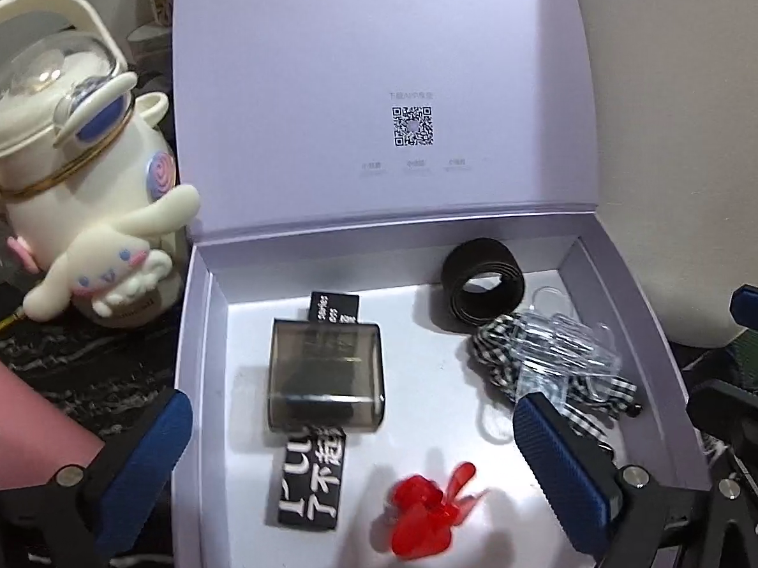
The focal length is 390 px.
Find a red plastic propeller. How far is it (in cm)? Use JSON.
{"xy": [423, 505], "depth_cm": 13.3}
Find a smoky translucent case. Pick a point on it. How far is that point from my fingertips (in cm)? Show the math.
Where the fingertips would meet: at (348, 381), depth ≈ 13.1 cm
Smoky translucent case: at (325, 375), depth ≈ 14.7 cm
Forward = object depth - fingertip depth = 14.7 - 13.1 = 1.6 cm
Right of the fingertips ≈ -0.9 cm
Down from the fingertips ≈ 0.2 cm
Distance = sqrt(forward^2 + right^2 + down^2) = sqrt(1.6^2 + (-0.9)^2 + 0.2^2) = 1.8 cm
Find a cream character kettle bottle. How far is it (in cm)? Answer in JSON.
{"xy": [83, 180], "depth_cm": 13.1}
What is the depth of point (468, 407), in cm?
18.7
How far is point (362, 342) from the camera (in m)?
0.16
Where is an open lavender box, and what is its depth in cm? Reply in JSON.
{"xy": [199, 359], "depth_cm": 16.4}
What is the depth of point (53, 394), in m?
0.19
